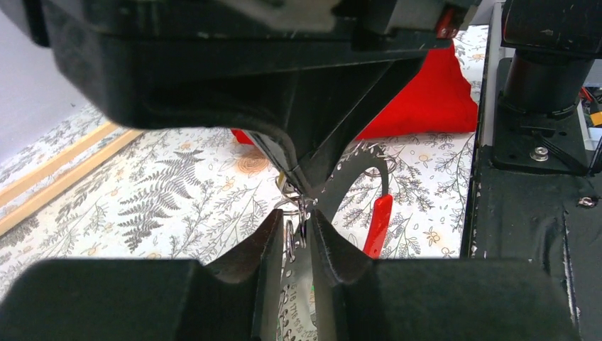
What's the z-distance of point column 272, row 293 from the camera?
1) 0.09 m 2) 0.06 m 3) 0.19 m 4) 0.13 m
1)
I'd like to know the distance between point column 537, row 155 and point column 272, row 293.
1) 0.48 m 2) 0.77 m 3) 1.25 m 4) 0.30 m
4)
If I drew a straight line from point column 411, row 121 to point column 267, row 212, how long would it be?
1) 0.11 m 2) 0.18 m
2)
Depth estimate for point column 267, row 212, please.
1) 0.48 m 2) 0.31 m 3) 0.73 m
2)
Check the photo: how much farther is point column 94, row 234 than point column 537, row 155?
1) 0.02 m 2) 0.01 m 3) 0.07 m 4) 0.03 m
3)
Along the viewing direction, how far away is point column 383, row 99?
1) 0.11 m 2) 0.06 m
1)
How far is point column 94, row 234 to point column 383, row 99?
1) 0.79 m 2) 0.37 m
2)
